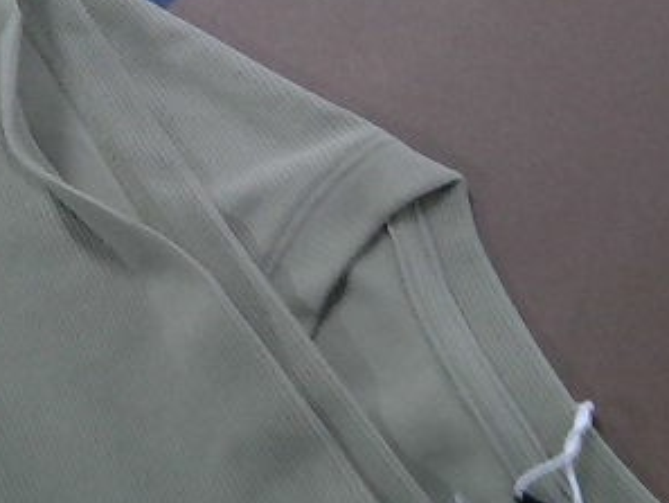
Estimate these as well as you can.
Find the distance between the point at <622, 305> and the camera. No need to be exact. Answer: Roughly 29 centimeters.
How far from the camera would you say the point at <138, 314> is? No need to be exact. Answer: Roughly 31 centimeters.
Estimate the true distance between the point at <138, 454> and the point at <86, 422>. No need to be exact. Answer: Roughly 2 centimeters.
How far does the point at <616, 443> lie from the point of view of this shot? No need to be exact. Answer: Roughly 29 centimeters.
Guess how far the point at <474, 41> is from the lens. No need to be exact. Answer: Roughly 32 centimeters.
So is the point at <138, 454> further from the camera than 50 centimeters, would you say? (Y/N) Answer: N.
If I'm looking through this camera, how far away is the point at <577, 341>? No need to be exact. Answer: Roughly 29 centimeters.
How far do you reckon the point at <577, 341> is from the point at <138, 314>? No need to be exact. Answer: Roughly 13 centimeters.
